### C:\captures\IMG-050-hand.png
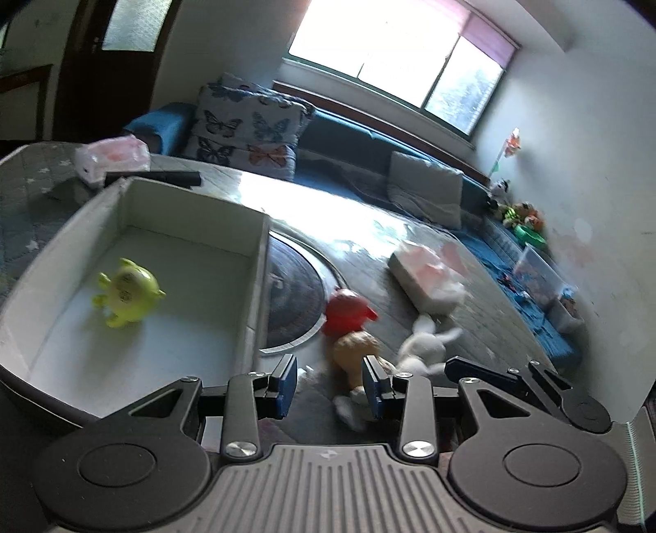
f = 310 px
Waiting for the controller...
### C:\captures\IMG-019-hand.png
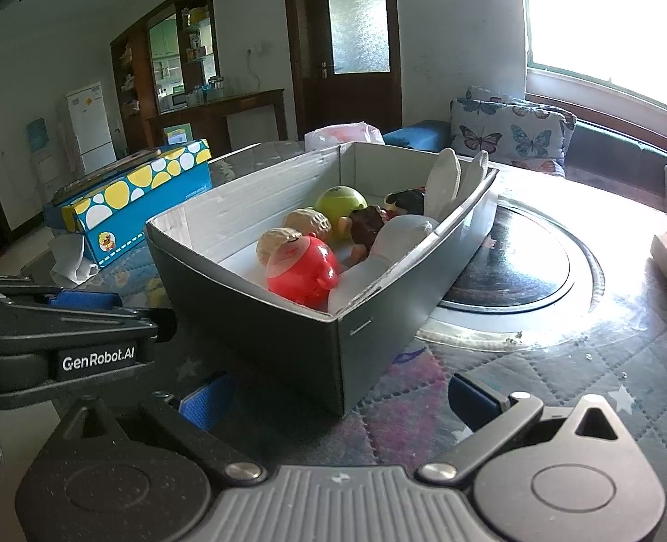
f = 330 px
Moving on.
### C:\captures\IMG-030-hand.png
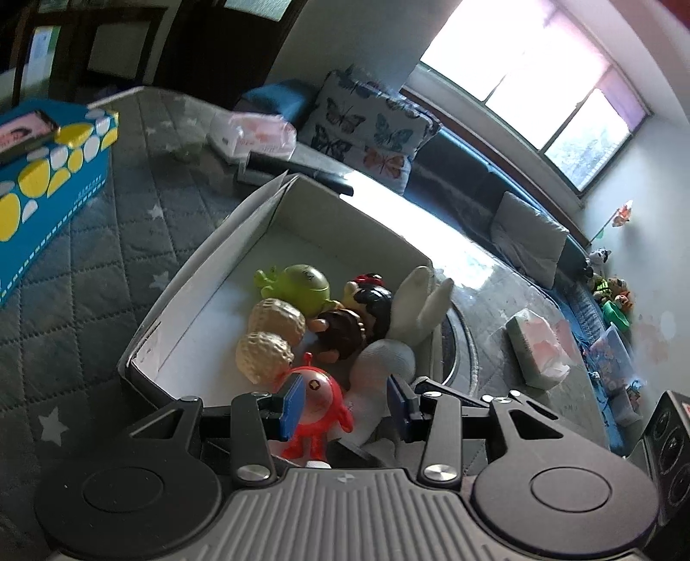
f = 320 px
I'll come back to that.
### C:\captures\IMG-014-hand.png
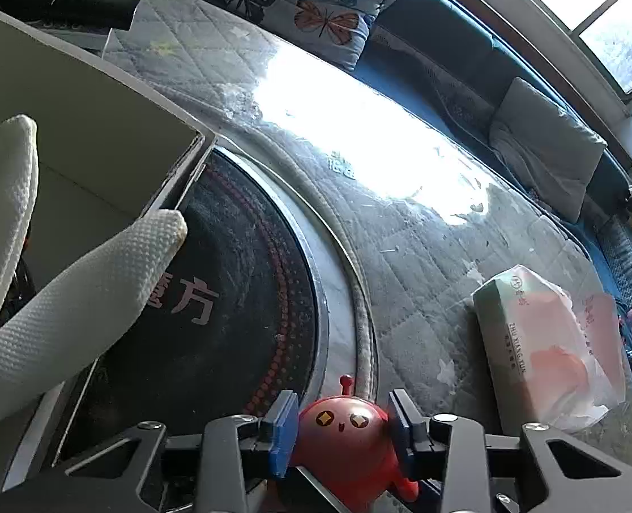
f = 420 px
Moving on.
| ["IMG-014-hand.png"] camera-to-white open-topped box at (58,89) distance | 6.1 inches. |
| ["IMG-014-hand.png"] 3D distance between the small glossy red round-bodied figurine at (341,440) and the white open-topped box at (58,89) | 7.5 inches. |
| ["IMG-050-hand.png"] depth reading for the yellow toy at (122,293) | 8.1 inches. |
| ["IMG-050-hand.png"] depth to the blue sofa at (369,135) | 70.2 inches. |
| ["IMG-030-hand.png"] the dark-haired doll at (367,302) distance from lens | 10.9 inches. |
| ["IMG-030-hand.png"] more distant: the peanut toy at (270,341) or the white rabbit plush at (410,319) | The white rabbit plush. |
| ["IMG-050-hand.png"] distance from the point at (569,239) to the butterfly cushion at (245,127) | 85.2 inches. |
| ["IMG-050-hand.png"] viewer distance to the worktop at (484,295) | 23.2 inches. |
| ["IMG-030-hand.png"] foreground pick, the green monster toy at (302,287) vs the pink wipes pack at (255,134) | The green monster toy. |
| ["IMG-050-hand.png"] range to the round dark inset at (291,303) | 13.9 inches. |
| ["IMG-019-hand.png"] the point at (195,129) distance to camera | 109.0 inches. |
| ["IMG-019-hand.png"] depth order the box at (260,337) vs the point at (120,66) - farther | The point at (120,66). |
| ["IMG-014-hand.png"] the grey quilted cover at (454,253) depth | 13.4 inches. |
